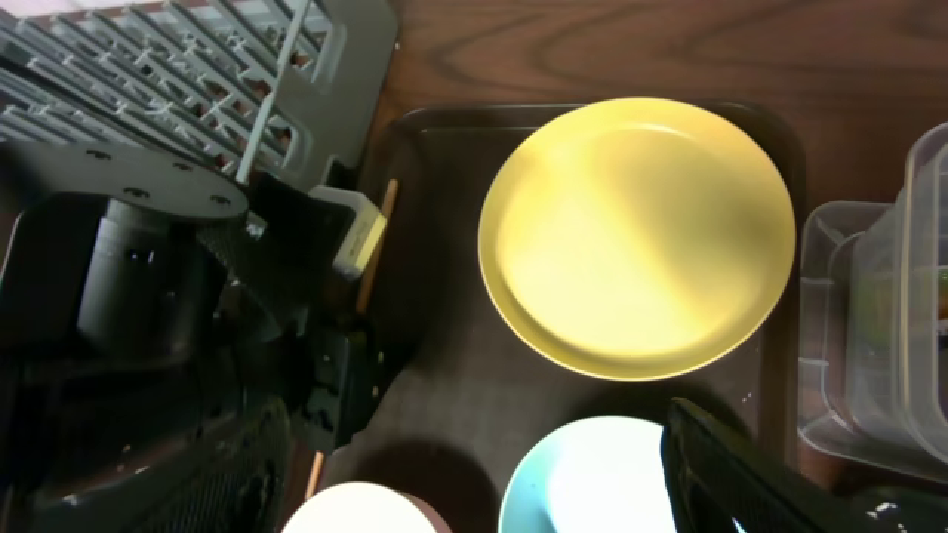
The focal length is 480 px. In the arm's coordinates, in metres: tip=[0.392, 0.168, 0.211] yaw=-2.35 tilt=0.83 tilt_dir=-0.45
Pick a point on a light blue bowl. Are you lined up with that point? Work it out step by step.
Light blue bowl: pixel (587, 481)
Going straight down, the gripper lands at: (586, 438)
Gap right in the image ≈ -0.004 m
Gap up in the image ≈ -0.023 m
Image right, in the arm's axes = (cos(yaw), sin(yaw)) = (cos(-2.35), sin(-2.35)) = (-0.703, -0.711)
Image up, in the arm's axes = (-sin(yaw), cos(yaw)) = (0.711, -0.703)
Move = gap right * image right + gap up * image up = -0.004 * (-0.703, -0.711) + (-0.023) * (0.711, -0.703) = (-0.014, 0.019) m
New position = tip + move = (0.392, 0.168) + (-0.014, 0.019) = (0.378, 0.187) m
Distance to move = sqrt((-0.014)^2 + 0.019^2) = 0.024 m
Lined up (within 0.02 m)? 0.024 >= 0.02, so no
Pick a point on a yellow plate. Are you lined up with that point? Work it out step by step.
Yellow plate: pixel (637, 234)
Going straight down, the gripper lands at: (586, 438)
Gap right in the image ≈ 0.039 m
Gap up in the image ≈ 0.124 m
Image right, in the arm's axes = (cos(yaw), sin(yaw)) = (cos(-2.35), sin(-2.35)) = (-0.703, -0.711)
Image up, in the arm's axes = (-sin(yaw), cos(yaw)) = (0.711, -0.703)
Move = gap right * image right + gap up * image up = 0.039 * (-0.703, -0.711) + 0.124 * (0.711, -0.703) = (0.061, -0.115) m
New position = tip + move = (0.392, 0.168) + (0.061, -0.115) = (0.453, 0.053) m
Distance to move = sqrt(0.061^2 + (-0.115)^2) = 0.130 m
Lined up (within 0.02 m)? 0.130 >= 0.02, so no
